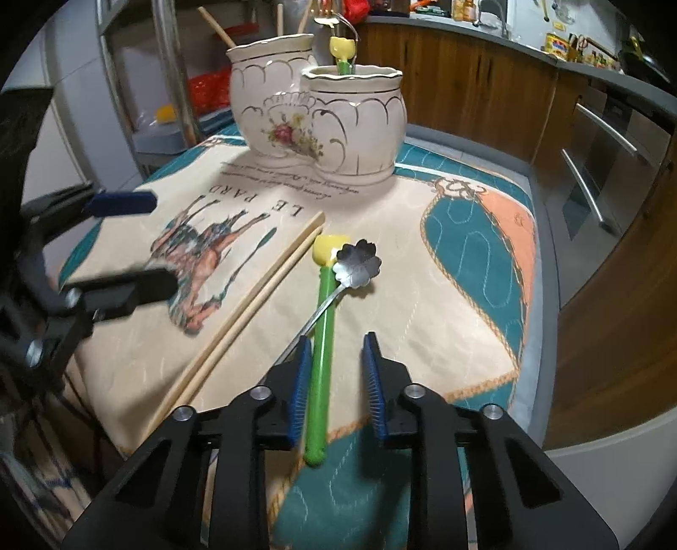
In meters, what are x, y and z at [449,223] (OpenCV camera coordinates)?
(0.083, -0.042, 0.182)

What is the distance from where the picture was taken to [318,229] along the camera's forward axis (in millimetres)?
182

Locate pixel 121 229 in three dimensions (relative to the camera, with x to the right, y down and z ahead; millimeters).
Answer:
(-232, -53, 202)

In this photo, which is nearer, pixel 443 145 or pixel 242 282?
pixel 242 282

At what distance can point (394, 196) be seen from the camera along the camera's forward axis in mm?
204

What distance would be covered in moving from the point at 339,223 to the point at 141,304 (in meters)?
0.14

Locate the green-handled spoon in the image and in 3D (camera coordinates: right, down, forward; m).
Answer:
(324, 339), at (-0.007, 0.030, 0.128)

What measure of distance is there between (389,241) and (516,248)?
0.331ft

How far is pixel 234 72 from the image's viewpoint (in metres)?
0.16

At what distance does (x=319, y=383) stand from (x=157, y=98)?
0.82m

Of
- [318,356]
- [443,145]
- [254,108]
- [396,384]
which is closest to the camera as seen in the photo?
[396,384]

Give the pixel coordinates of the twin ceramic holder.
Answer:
(322, 123)

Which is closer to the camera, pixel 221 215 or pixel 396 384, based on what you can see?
pixel 396 384

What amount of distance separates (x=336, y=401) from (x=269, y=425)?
5.0cm

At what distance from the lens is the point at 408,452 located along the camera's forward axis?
0.10 m

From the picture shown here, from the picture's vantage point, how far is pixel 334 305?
14.0 cm

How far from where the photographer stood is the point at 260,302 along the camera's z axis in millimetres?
147

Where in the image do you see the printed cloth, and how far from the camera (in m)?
(474, 271), 0.154 m

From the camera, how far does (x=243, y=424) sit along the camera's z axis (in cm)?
6.3

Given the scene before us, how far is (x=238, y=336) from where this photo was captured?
0.13m
